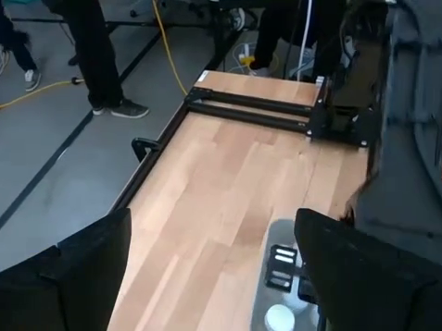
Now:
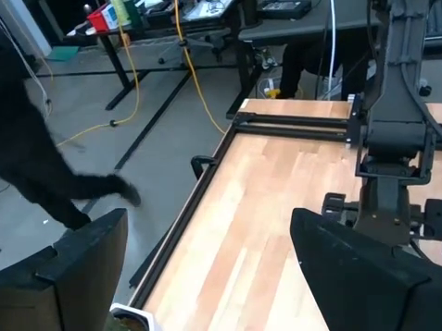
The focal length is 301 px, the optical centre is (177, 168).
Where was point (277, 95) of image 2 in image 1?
[251, 63]
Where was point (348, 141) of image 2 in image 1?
[309, 134]
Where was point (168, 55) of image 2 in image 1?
[140, 7]
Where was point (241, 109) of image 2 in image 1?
[197, 83]
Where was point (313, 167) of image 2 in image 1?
[267, 162]
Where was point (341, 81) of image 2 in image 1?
[314, 57]
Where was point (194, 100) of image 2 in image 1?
[164, 61]
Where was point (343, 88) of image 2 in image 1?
[315, 64]
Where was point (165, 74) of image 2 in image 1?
[136, 29]
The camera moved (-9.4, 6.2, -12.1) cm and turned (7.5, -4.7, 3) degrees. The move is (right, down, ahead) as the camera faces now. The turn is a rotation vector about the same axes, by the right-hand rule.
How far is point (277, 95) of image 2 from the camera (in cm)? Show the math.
Same point in image 1: (251, 63)
Lens distortion: small
Without the rotation = (251, 63) rotated by (-7.5, 4.7, -3) degrees = (270, 99)
Shift in x = 270 − 277 = -7 px, too small to triangulate
Estimated depth ≈ 246.9 cm
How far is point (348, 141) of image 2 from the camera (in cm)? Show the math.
Same point in image 1: (309, 134)
Lens distortion: small
Without the rotation = (309, 134) rotated by (-7.5, 4.7, -3) degrees = (337, 165)
Shift in y = 165 − 141 = 24 px
Pixels from centre = 165 − 168 = -3 px
Depth = (focal length × move down − pixels from centre × move ahead) / shift = (301 × 6.2 − (-3) × (-12.1)) / 24 = (1866.2 − 36.3) / 24 = 1829.9 / 24 = 76.2 cm
